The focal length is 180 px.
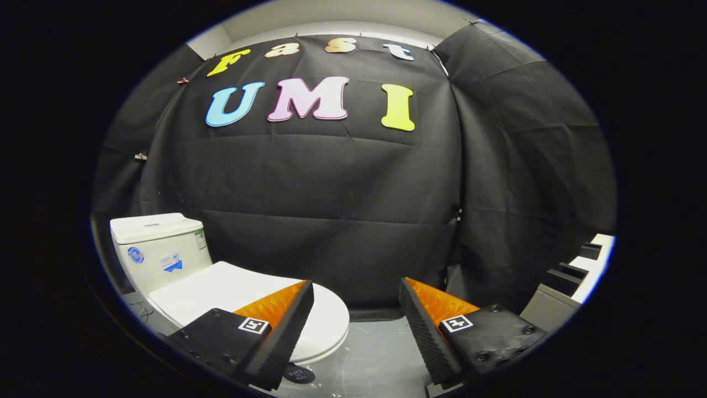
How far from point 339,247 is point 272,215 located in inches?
12.47

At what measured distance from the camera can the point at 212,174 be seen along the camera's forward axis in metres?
0.623

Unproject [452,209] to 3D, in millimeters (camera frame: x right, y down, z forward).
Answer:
(452, 16, 789)

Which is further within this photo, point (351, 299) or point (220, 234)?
point (351, 299)

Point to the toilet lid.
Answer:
(232,287)

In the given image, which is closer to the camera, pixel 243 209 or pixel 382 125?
pixel 243 209

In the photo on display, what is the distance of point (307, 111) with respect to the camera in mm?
684

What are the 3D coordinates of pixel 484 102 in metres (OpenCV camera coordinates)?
(0.641, -0.605, 0.596)

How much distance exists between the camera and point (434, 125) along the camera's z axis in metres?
0.764

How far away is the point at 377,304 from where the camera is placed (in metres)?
0.773

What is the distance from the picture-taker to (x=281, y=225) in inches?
27.07

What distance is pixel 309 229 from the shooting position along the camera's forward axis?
70.7 centimetres

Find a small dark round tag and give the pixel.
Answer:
[297,375]

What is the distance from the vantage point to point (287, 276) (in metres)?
0.700

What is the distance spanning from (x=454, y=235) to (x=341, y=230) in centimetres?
56.4

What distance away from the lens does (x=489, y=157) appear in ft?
2.079

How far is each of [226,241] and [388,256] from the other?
73.8 cm

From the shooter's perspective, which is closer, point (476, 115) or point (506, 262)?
point (506, 262)

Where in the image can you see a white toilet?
(181, 276)

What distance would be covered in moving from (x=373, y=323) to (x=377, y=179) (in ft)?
2.581
